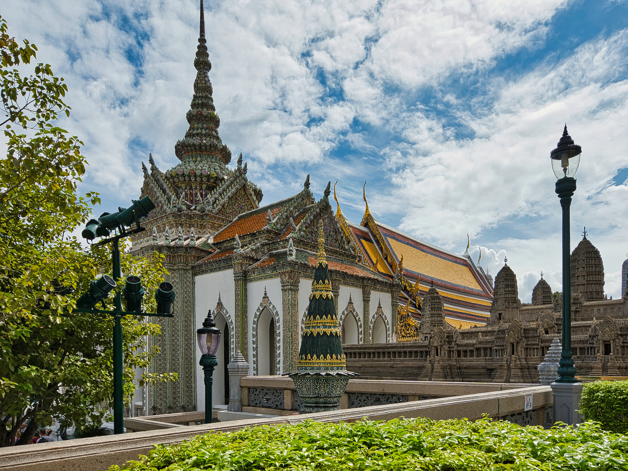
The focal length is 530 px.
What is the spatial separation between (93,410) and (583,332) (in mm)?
17139

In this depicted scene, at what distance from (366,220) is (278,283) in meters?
18.8

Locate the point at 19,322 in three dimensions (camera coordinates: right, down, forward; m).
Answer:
(-4.08, 1.21, 7.36)

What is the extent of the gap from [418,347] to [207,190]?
14.2 meters

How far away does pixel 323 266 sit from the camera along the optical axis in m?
7.95

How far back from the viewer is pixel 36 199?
9.14 m

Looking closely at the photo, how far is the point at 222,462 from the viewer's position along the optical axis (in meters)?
3.07

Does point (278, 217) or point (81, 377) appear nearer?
point (81, 377)

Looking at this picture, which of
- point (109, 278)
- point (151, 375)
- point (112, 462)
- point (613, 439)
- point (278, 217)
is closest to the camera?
point (613, 439)

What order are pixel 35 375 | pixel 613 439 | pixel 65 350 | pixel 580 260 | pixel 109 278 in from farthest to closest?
pixel 580 260 → pixel 65 350 → pixel 35 375 → pixel 109 278 → pixel 613 439

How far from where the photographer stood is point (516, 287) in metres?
32.6

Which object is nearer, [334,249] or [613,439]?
[613,439]

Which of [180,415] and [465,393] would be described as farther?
[180,415]

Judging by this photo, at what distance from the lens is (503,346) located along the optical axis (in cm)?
1758

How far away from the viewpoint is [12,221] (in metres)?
8.91

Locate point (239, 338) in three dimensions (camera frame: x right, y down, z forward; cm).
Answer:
(-300, 415, 2143)

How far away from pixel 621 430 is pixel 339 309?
15717 millimetres

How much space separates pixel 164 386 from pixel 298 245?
8194 mm

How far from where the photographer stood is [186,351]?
2277 cm

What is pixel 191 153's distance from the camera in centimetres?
2939

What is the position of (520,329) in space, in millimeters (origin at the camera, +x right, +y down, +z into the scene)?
(6588, 3000, 16911)

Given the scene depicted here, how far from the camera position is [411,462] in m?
3.04

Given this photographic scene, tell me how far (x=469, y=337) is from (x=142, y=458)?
21205mm
